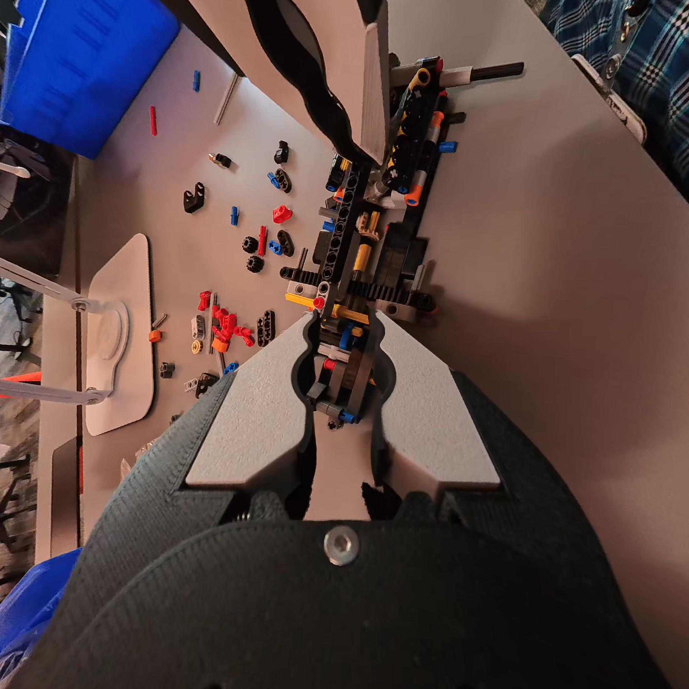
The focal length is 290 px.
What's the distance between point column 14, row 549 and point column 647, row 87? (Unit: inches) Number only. 182.7
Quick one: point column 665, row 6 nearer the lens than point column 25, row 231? yes
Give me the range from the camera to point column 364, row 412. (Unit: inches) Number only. 6.9
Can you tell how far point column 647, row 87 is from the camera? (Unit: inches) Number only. 5.3
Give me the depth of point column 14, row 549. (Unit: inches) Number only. 107.3
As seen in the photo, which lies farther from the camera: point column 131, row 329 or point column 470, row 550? point column 131, row 329
